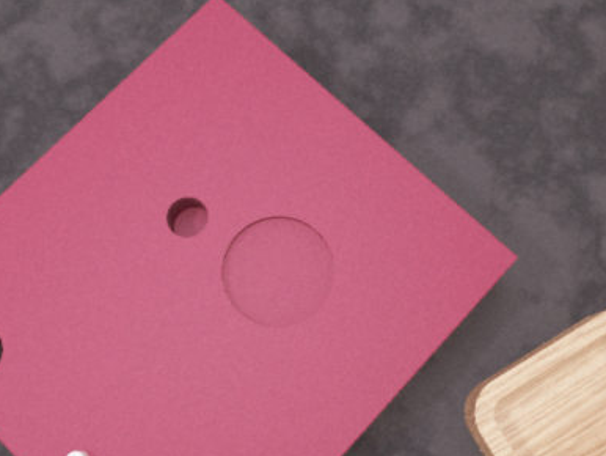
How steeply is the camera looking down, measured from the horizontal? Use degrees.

77

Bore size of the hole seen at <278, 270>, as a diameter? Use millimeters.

51

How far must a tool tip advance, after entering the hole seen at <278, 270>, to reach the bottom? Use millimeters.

4

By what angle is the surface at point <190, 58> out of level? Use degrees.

0

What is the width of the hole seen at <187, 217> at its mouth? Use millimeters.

19

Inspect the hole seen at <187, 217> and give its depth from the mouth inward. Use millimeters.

20

